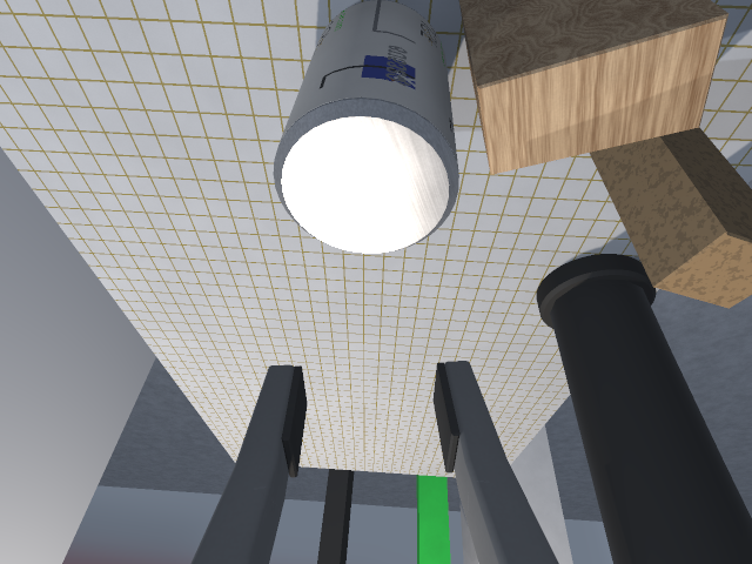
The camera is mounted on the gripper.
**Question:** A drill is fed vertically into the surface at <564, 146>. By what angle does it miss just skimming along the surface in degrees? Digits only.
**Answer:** 90

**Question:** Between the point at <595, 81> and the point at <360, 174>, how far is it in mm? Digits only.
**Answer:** 84

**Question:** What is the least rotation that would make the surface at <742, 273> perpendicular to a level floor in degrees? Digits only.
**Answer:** 90

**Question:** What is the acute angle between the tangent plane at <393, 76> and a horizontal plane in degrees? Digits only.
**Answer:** 90

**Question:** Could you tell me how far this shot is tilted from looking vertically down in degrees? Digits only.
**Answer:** 50

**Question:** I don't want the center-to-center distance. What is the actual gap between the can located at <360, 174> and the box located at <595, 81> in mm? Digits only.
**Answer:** 11

